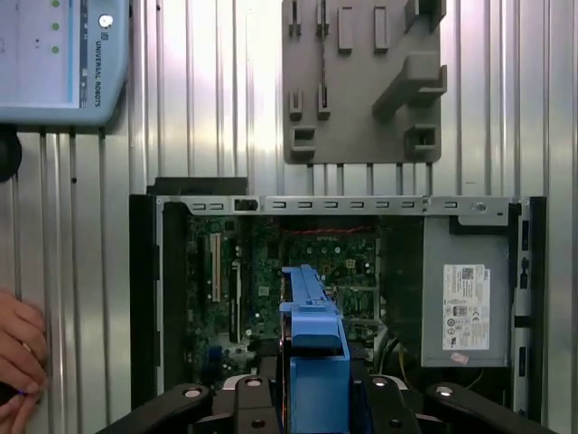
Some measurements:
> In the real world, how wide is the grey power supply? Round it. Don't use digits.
Eight centimetres
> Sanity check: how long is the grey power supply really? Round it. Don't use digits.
Twelve centimetres
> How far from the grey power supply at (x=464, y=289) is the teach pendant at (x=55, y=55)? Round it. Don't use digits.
Fifty-four centimetres
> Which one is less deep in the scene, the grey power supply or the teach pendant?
The grey power supply
